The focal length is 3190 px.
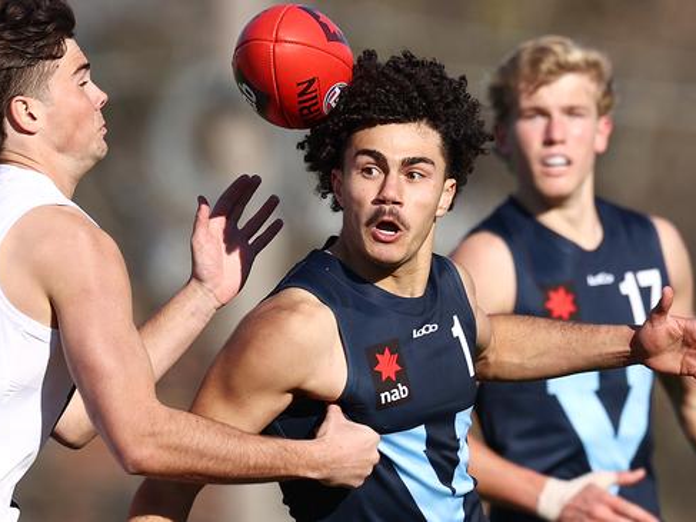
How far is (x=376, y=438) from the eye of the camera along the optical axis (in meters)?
8.30

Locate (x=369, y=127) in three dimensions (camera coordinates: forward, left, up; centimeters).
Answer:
(867, -6, 36)

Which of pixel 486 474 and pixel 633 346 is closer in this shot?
pixel 633 346

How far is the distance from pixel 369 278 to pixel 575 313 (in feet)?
9.23

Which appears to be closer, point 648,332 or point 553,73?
point 648,332

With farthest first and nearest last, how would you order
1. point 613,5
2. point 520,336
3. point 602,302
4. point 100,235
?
point 613,5 > point 602,302 > point 520,336 > point 100,235

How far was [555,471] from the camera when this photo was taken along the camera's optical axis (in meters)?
11.5

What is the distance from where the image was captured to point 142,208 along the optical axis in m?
32.4

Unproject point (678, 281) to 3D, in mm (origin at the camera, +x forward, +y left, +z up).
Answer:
(11964, -1239, -75)

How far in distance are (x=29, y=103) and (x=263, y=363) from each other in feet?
3.18

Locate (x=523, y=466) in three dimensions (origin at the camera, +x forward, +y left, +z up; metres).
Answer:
(11.32, -0.62, -0.73)

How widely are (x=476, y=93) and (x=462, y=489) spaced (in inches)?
804

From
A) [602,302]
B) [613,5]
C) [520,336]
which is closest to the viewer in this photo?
[520,336]

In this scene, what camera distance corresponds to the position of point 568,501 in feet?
35.2

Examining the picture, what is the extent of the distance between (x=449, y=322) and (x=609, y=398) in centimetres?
263

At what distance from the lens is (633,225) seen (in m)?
12.1

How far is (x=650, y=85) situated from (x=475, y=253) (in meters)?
22.9

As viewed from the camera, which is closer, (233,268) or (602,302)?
(233,268)

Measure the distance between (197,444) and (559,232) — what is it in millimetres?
4240

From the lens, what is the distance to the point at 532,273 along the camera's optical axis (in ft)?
37.8

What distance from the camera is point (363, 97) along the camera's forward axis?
8.66 metres

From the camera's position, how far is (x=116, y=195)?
111 feet

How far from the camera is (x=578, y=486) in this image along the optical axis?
10.8 meters
